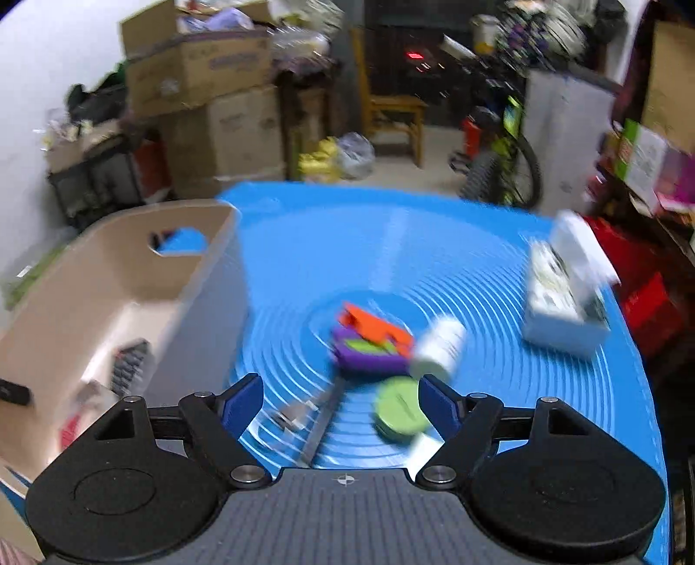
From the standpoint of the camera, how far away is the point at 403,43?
2.200 metres

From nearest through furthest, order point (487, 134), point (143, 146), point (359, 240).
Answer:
1. point (359, 240)
2. point (143, 146)
3. point (487, 134)

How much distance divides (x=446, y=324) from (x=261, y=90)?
1.096 m

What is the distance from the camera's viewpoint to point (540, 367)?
278 mm

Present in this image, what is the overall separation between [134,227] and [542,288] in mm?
448

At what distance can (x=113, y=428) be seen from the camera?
0.068 metres

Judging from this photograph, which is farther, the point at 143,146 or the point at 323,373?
the point at 143,146

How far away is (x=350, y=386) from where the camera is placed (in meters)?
0.276

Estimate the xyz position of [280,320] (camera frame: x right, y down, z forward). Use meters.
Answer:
(-0.070, 0.014, 0.338)

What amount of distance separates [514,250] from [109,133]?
113.3 cm

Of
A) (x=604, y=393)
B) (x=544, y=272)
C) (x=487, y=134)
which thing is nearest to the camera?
(x=604, y=393)

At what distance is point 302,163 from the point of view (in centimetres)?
143.3

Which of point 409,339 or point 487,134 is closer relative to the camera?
point 409,339

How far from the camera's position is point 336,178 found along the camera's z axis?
1642 millimetres

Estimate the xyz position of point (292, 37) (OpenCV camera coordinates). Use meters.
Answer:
(-0.223, -1.101, 0.968)

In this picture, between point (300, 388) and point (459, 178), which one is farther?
point (459, 178)

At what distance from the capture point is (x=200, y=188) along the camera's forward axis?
96.8 centimetres

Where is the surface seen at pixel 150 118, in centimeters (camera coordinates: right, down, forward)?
(-66.7, -63.9, 80.9)

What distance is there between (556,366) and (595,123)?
130.6 centimetres

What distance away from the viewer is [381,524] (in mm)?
45

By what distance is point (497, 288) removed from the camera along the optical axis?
36.5 centimetres

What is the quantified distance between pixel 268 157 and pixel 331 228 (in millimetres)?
840

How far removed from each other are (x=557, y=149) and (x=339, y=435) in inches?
57.57
